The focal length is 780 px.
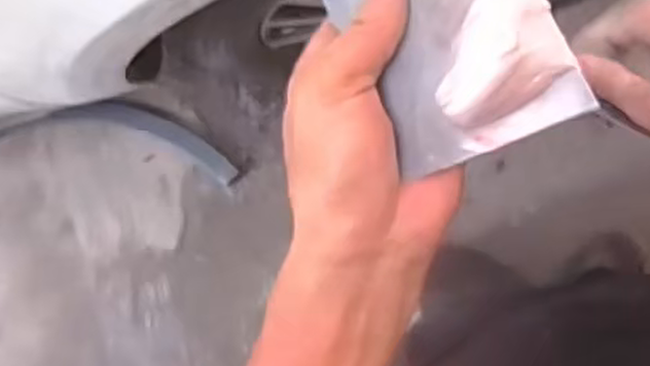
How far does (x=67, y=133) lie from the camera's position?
5.180 ft

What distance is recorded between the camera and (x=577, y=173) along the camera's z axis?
4.186ft

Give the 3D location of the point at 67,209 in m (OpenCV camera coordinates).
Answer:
(-0.457, 0.042, 1.524)

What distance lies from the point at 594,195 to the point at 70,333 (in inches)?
38.76

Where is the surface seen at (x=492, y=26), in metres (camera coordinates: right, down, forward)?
(0.065, -0.060, 0.292)

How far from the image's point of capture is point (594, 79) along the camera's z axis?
0.357 m

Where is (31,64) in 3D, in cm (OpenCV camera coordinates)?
(-28.9, -12.2, 83.3)

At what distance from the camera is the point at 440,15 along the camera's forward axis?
1.061ft

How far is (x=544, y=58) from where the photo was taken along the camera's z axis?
0.940 ft

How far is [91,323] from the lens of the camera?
5.047ft

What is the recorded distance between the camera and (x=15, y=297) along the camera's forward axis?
157.0cm

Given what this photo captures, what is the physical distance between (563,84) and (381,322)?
125mm

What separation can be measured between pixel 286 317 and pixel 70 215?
1.274 metres

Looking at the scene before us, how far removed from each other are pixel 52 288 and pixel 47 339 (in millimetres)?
94

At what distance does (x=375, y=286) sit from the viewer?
0.329m

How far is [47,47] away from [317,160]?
1.826ft

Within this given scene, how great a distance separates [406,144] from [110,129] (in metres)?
1.246

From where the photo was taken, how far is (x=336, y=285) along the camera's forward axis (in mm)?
323
